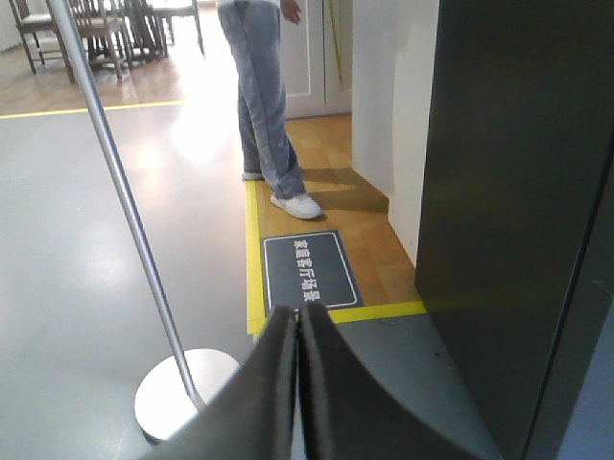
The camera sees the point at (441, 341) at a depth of 52 inches.
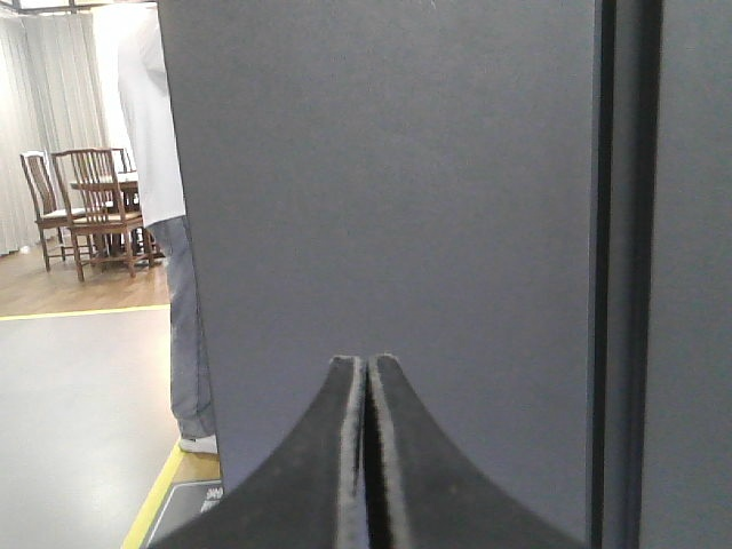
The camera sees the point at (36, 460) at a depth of 79 inches.
